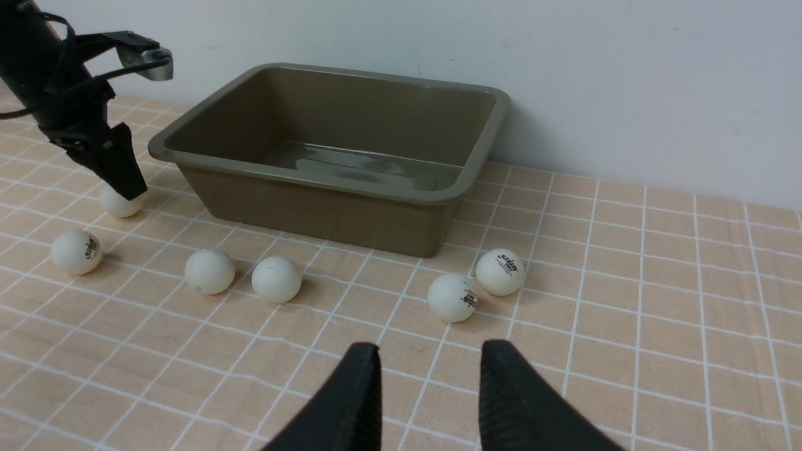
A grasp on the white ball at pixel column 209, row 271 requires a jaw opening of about 1.6 inches.
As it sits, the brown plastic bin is 3.7 inches tall.
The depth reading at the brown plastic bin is 26.5 inches.
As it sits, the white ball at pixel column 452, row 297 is 1.5 inches tall.
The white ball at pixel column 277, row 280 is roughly 1.6 inches across.
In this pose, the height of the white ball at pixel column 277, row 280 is 1.5 inches.
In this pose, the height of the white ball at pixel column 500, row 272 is 1.5 inches.
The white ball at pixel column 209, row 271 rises 1.5 inches from the table.
